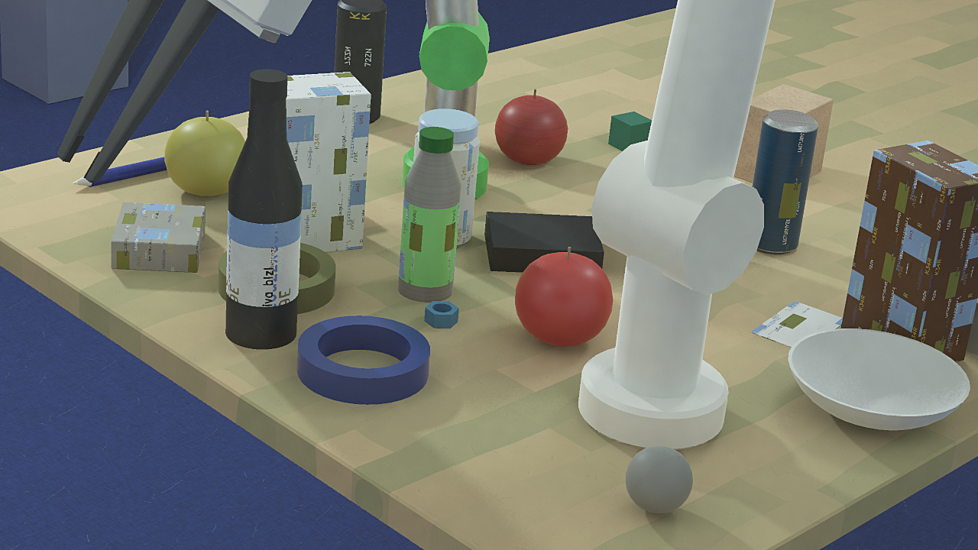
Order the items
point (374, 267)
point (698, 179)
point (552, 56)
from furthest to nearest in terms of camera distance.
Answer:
point (552, 56)
point (374, 267)
point (698, 179)

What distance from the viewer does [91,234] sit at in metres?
1.697

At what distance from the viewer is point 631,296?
141.2 centimetres

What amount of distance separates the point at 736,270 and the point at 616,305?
10.60 inches

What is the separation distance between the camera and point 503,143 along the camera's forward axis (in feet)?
6.278

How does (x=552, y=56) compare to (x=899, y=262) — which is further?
(x=552, y=56)

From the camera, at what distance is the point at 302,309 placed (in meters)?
1.587

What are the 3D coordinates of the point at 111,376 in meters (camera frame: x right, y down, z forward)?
(-0.619, 0.167, 2.990)

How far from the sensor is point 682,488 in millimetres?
1323

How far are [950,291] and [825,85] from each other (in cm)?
73.8

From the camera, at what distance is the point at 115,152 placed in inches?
39.66

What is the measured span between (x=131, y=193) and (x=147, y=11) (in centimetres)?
80.7

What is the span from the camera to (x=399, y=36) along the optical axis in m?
4.681

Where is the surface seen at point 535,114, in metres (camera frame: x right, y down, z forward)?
(0.048, -0.166, 1.897)

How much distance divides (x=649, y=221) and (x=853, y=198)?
24.56 inches

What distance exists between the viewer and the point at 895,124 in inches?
84.48

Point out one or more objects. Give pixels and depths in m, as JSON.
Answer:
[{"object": "bottle", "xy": [263, 224], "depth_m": 1.474}]

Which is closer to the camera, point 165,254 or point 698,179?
point 698,179
